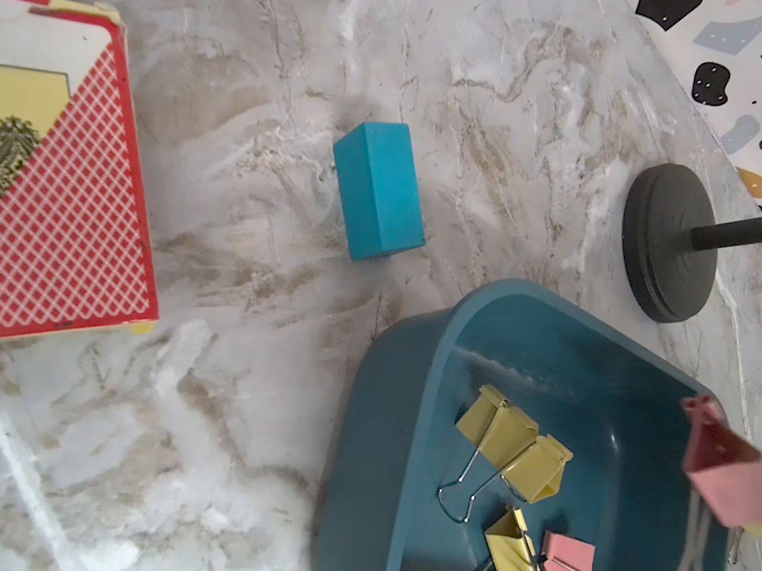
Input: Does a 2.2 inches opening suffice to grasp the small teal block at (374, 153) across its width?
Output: Yes
